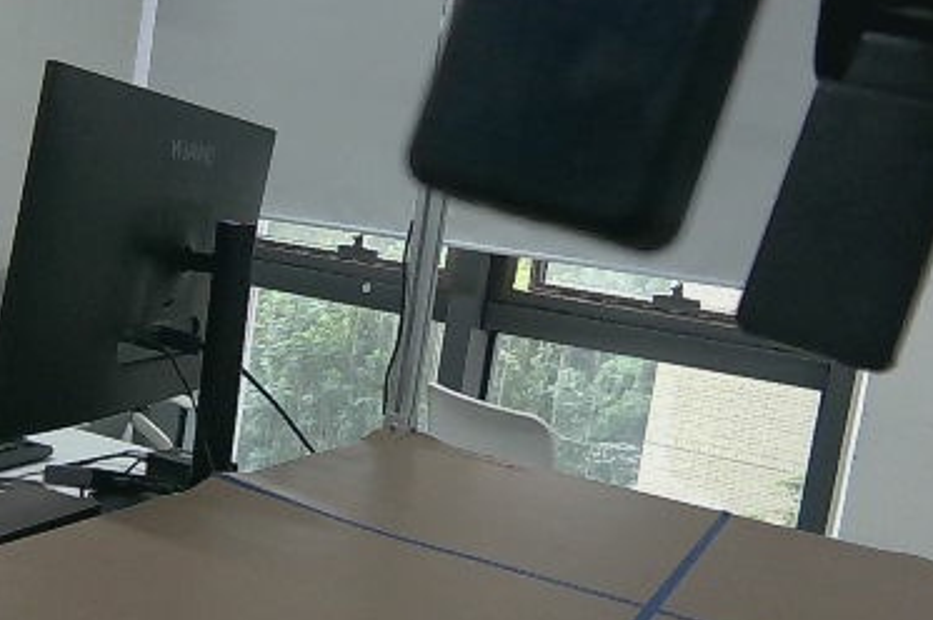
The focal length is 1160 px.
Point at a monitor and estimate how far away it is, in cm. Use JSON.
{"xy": [126, 288], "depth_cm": 111.3}
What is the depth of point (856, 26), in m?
0.162
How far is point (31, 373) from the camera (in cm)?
99.3
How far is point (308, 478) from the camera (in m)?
1.115
